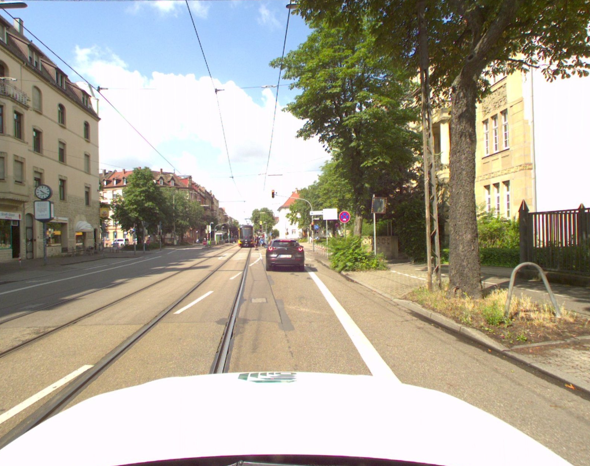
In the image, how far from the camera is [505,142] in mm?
21920

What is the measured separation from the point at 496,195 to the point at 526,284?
1401cm

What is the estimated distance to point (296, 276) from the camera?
46.9ft

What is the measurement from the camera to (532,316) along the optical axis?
6.32m

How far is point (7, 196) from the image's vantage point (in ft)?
73.4

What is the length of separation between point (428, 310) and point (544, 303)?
6.22ft

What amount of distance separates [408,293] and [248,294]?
4161 millimetres

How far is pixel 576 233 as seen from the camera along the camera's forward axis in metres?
10.4

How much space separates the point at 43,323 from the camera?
20.8 ft

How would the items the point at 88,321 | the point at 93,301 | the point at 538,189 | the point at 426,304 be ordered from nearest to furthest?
the point at 88,321
the point at 426,304
the point at 93,301
the point at 538,189

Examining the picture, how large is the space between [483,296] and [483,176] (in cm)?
1791

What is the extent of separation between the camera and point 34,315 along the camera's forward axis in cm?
700

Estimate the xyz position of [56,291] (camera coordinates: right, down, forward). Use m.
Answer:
(-7.66, 1.85, 10.82)

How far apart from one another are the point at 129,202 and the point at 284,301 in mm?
54071

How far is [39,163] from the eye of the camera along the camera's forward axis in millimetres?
27844

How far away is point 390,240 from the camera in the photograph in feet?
75.6

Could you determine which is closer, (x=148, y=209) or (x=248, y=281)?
(x=248, y=281)

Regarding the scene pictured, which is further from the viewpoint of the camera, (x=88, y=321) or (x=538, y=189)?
(x=538, y=189)

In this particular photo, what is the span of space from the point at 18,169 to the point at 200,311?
81.7 feet

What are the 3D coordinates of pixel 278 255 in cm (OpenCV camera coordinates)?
(-79, 98, 1582)

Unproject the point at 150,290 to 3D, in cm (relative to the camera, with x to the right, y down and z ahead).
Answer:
(-449, 174, 1067)

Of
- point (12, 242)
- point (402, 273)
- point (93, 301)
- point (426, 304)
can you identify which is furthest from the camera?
point (12, 242)

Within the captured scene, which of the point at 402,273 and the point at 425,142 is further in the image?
the point at 402,273
